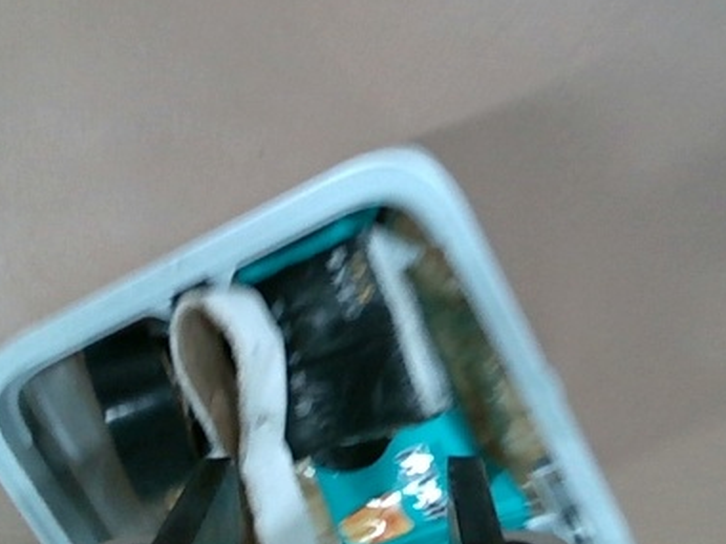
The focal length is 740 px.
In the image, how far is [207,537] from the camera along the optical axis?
0.138 meters

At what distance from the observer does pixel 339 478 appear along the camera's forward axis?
0.745 ft

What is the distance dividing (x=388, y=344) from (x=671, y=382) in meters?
0.177

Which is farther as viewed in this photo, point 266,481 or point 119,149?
point 119,149

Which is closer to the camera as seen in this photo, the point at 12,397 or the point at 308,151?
the point at 12,397

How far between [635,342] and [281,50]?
0.192 metres

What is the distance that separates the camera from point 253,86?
0.299 meters

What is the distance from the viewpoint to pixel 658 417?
0.320 m

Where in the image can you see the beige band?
(253, 422)

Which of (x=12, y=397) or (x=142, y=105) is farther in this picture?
(x=142, y=105)

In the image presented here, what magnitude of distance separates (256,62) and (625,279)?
17.7cm

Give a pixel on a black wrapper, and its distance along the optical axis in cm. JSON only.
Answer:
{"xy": [344, 336], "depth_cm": 19.6}

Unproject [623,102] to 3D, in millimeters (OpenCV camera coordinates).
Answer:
(105, -68, 289)

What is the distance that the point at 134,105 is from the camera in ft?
1.002

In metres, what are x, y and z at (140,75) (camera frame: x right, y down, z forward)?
(-0.091, -0.081, 0.302)

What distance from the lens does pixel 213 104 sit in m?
0.302

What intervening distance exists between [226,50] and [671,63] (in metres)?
0.179

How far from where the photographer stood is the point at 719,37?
0.918 ft

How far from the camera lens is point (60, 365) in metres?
0.224
